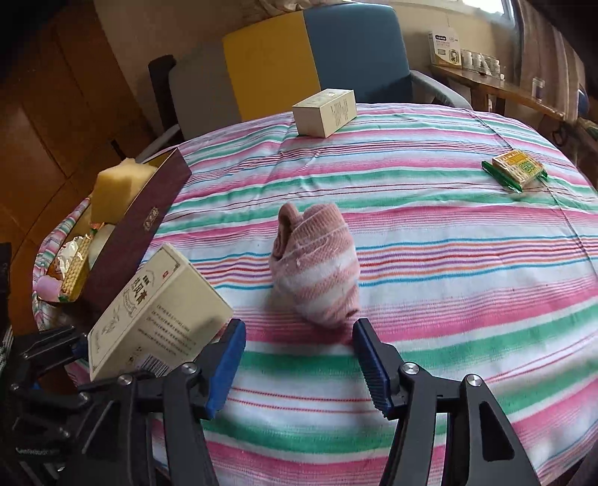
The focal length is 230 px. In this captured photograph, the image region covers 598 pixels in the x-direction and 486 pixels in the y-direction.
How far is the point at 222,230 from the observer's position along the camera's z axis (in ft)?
0.701

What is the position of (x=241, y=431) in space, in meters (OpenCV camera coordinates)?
(-0.031, 0.093, 0.098)

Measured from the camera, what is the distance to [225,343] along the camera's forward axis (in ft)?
0.316

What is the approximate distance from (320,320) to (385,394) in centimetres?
5.6

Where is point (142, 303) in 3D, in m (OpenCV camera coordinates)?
(-0.085, 0.022, 0.104)

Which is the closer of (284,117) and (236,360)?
(236,360)

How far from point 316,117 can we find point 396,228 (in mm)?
205

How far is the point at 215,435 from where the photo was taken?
9.9 centimetres

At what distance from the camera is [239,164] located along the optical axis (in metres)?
0.298

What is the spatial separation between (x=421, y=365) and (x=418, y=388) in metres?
0.047

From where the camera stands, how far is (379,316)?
126 mm

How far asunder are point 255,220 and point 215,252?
0.158ft

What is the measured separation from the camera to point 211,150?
36.8cm

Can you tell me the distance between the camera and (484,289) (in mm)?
113

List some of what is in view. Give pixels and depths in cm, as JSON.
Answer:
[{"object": "small cream box", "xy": [325, 112], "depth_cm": 26.0}, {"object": "rolled pink sock", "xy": [317, 261], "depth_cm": 11.5}, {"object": "dark maroon container", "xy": [138, 228], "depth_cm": 21.6}]

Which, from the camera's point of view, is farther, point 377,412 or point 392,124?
point 392,124

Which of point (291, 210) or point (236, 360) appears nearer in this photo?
point (236, 360)

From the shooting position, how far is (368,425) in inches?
3.50
